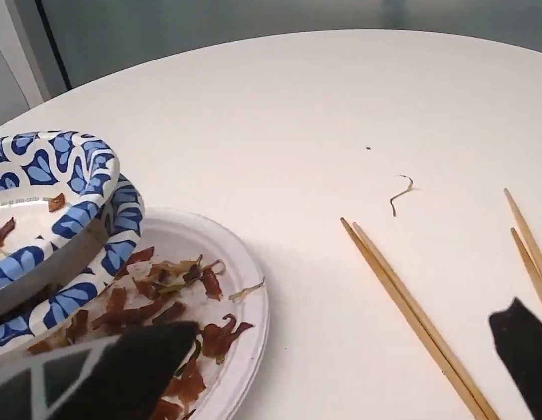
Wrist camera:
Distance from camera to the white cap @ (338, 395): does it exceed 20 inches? not in view
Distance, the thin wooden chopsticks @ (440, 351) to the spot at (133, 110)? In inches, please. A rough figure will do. 21 inches
